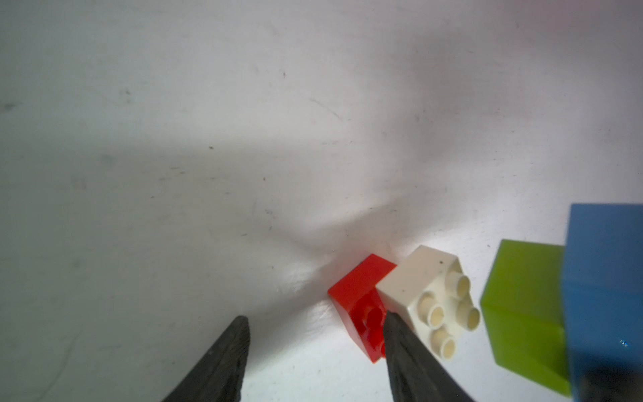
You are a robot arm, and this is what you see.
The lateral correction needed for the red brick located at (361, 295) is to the right.
